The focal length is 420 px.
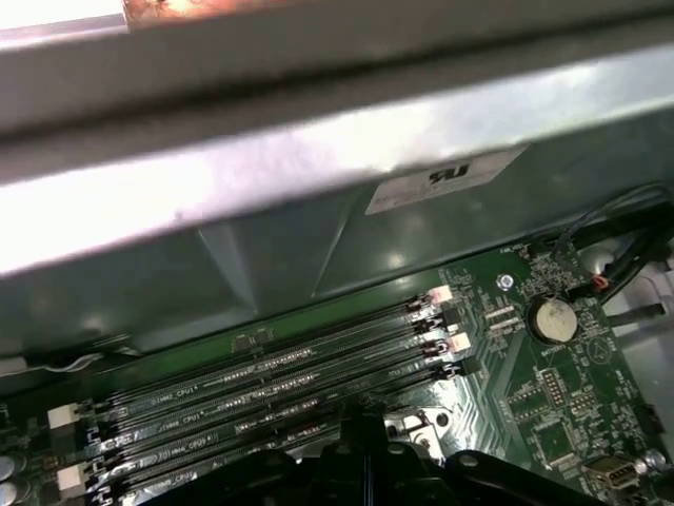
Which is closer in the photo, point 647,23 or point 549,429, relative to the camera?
point 647,23

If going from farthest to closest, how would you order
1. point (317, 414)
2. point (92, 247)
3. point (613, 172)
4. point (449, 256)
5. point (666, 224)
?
1. point (666, 224)
2. point (449, 256)
3. point (317, 414)
4. point (613, 172)
5. point (92, 247)

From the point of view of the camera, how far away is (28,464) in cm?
15.5

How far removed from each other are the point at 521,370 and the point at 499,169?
133 mm

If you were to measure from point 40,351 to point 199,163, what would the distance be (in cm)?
12.6

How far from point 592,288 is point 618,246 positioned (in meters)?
0.06

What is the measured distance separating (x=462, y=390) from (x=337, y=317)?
6.4 cm

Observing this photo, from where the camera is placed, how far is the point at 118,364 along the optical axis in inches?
6.58

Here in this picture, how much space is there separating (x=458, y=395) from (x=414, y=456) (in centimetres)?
8.0

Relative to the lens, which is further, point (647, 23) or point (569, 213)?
point (569, 213)

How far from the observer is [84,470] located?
0.14 metres

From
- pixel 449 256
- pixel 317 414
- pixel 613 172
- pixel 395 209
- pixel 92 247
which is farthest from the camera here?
pixel 449 256

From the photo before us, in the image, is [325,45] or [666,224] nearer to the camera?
[325,45]

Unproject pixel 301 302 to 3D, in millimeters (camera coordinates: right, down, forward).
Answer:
(-14, 18, 174)

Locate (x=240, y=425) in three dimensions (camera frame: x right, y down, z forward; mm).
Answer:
(-38, 67, 167)

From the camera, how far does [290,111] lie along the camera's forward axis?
36 mm

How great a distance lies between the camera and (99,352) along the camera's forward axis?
15.1 cm

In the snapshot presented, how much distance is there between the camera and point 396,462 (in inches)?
4.30

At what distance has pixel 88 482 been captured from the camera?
0.14m

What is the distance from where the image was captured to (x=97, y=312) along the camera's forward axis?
0.11 metres

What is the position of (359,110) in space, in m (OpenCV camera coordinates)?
(0.002, -0.013, 0.037)

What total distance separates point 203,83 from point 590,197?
0.16 metres

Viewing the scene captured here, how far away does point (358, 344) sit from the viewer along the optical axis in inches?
7.09
